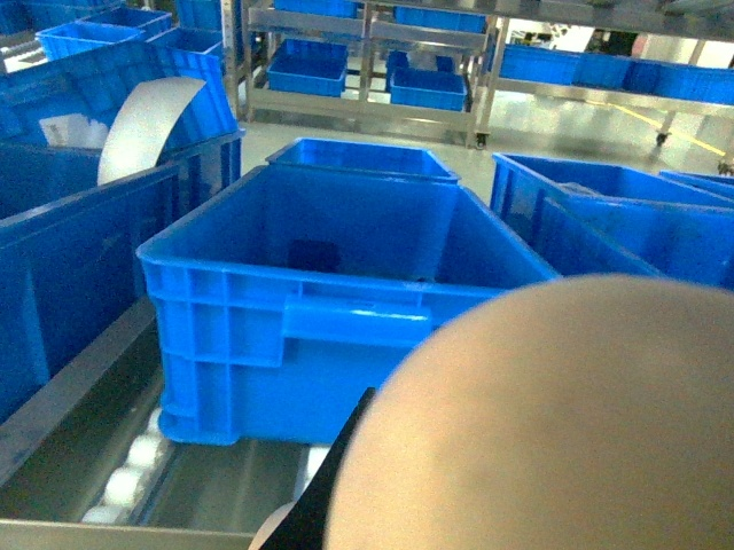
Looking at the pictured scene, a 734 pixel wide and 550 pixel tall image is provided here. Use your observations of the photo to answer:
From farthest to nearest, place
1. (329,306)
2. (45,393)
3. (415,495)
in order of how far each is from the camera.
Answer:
1. (45,393)
2. (329,306)
3. (415,495)

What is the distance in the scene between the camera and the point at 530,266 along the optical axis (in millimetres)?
400

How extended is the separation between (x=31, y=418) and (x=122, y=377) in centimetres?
8.8

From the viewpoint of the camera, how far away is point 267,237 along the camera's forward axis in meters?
0.708

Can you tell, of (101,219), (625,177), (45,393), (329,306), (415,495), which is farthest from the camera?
(625,177)

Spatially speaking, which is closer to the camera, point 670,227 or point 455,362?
point 455,362

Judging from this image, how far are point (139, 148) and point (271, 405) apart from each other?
43.4cm

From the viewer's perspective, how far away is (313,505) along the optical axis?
0.307 feet

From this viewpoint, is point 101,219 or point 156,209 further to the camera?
point 156,209

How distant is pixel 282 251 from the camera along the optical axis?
2.427 ft

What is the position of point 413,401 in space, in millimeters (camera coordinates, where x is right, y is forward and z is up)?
(6, 71, -18)

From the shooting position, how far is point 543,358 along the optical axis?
65 millimetres

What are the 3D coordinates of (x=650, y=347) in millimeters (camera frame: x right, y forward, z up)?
(38, 63, -9)

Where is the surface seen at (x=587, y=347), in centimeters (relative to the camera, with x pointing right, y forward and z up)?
(3.0, 6.4, -0.9)

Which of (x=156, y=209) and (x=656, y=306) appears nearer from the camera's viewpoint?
(x=656, y=306)

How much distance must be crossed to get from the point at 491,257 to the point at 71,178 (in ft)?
1.932

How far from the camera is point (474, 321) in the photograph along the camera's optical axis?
7.7 cm

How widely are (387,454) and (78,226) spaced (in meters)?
0.465

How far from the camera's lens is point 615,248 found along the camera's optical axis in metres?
0.484

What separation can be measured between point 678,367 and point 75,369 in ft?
1.594

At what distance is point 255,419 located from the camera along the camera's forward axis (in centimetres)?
37.4

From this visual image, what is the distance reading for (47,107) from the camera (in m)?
0.674

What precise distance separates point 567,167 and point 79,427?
1.046 meters
